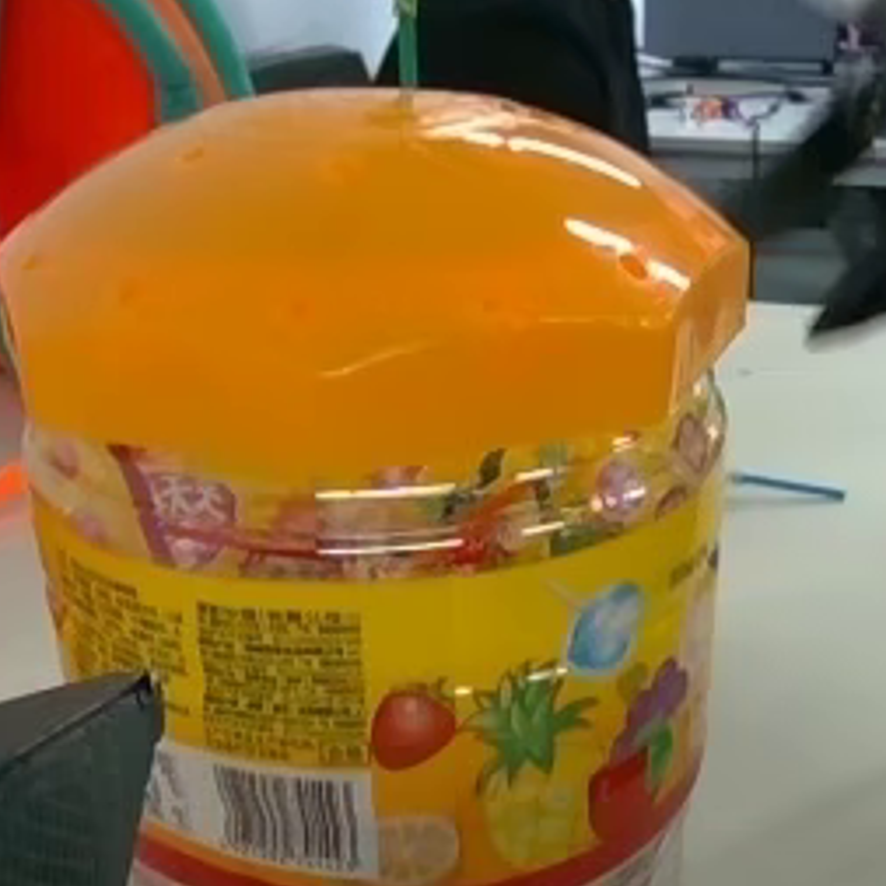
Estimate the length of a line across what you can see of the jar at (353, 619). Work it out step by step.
True size ≈ 12.2 cm
Endpoints: (51, 591), (710, 653)
Size in pixels = √((710 − 51)² + (653 − 591)²) = 662 px
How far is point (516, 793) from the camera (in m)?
0.246
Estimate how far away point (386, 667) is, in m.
0.227
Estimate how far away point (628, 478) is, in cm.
22.5
